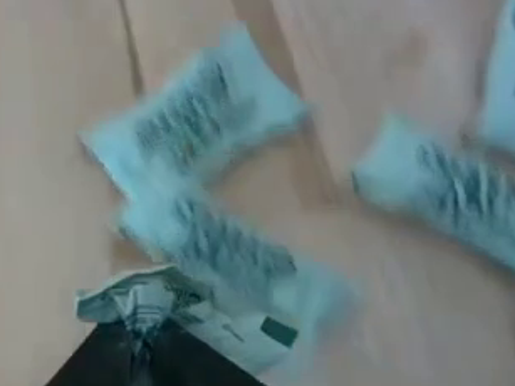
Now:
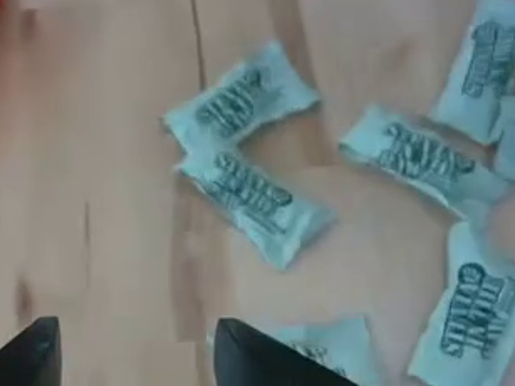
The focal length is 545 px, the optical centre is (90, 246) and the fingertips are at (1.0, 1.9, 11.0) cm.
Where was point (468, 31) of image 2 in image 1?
[505, 15]
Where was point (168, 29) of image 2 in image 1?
[82, 9]
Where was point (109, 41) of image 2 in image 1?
out of view
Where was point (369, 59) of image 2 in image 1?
[372, 52]
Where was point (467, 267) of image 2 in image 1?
out of view
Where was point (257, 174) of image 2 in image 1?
[238, 229]
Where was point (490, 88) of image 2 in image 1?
out of view
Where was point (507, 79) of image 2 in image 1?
out of view
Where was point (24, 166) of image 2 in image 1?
out of view
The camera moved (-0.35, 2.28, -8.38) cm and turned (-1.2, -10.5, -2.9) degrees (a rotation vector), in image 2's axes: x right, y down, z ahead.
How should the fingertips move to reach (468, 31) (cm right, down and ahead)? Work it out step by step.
In image 1: (505, 15)
Lens distortion: small
With the camera's turn undone = (505, 15) rotated by (1.2, 10.5, 2.9) degrees = (711, -15)
Disparity in x = 711 - 468 = 243 px
Pixels from centre = 711 - 90 = 621 px
Depth = (focal length · move right - pixels from centre · move ahead) / disparity = (545 · (-0.35) - 621 · (-8.38)) / 243 = (-190.75 - (-5203.98)) / 243 = 5013.23 / 243 = 20.6 cm
Right of the camera ≈ 14.5 cm
Down from the camera ≈ -8.3 cm
Offset = (right, down, depth) - fingertips = (14.5, -8.3, 20.6) - (1.0, 1.9, 11.0) = (13.5, -10.2, 9.6) cm
Between the fingers? no
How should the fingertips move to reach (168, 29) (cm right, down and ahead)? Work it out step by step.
In image 1: (82, 9)
Lens distortion: small
With the camera's turn undone = (82, 9) rotated by (1.2, 10.5, 2.9) degrees = (196, -6)
Disparity in y = -6 - 29 = -35 px
Pixels from centre = -6 - 246 = -252 px
Depth = (focal length · move down - pixels from centre · move ahead) / disparity = (545 · 2.28 - (-252) · (-8.38)) / (-35) = (1242.6 - 2111.76) / (-35) = -869.16 / (-35) = 24.8 cm
Right of the camera = (x - centre x) · depth / focal length = (168 - 90) · 24.8 / 545 = 3.5 cm
Down from the camera = (y - centre y) · depth / focal length = (29 - 246) · 24.8 / 545 = -9.9 cm
Offset = (right, down, depth) - fingertips = (3.5, -9.9, 24.8) - (1.0, 1.9, 11.0) = (2.5, -11.8, 13.8) cm
Between the fingers? no
